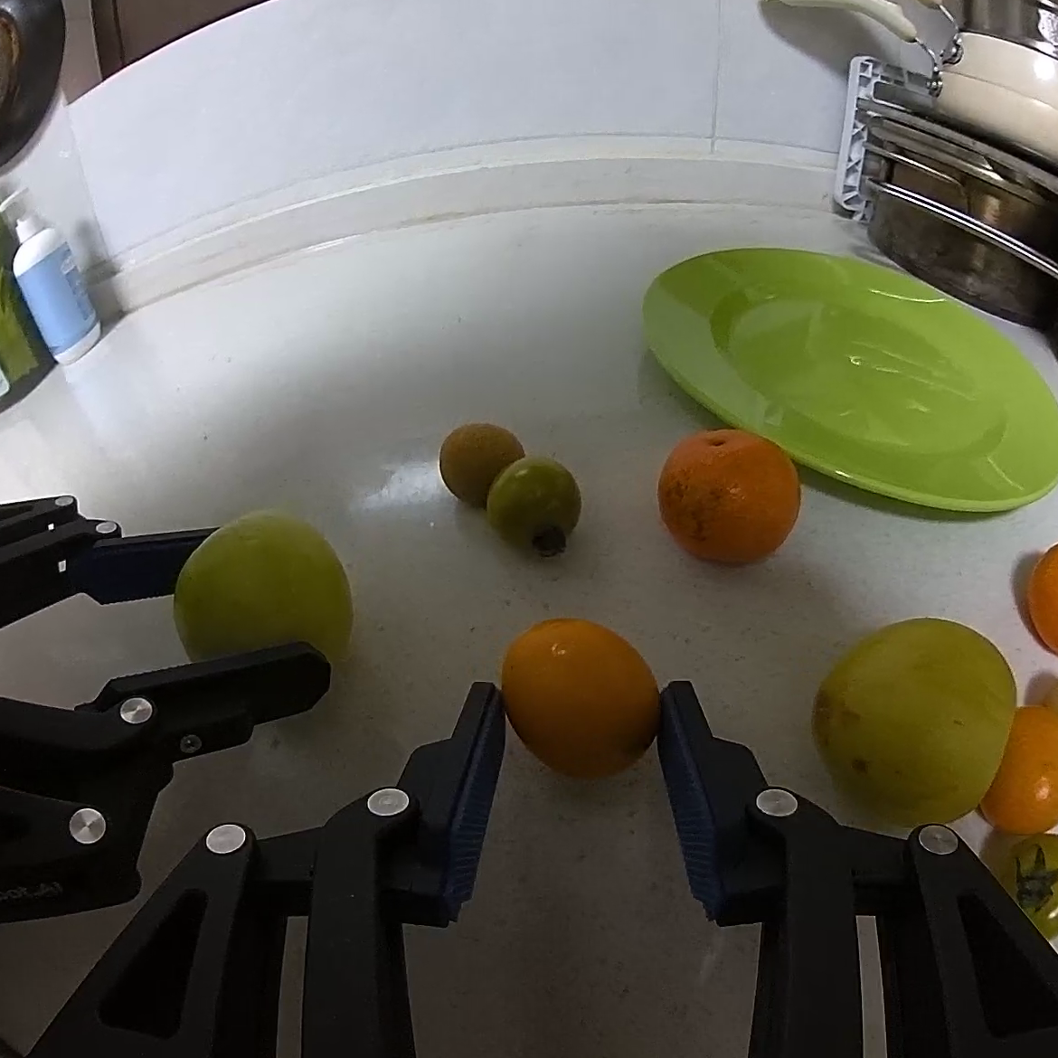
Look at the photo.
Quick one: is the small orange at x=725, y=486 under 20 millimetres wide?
no
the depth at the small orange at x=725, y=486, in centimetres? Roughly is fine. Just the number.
15
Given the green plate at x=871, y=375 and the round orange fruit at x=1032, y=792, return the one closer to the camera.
round orange fruit
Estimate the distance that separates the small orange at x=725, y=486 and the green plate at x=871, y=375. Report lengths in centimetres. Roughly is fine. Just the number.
15
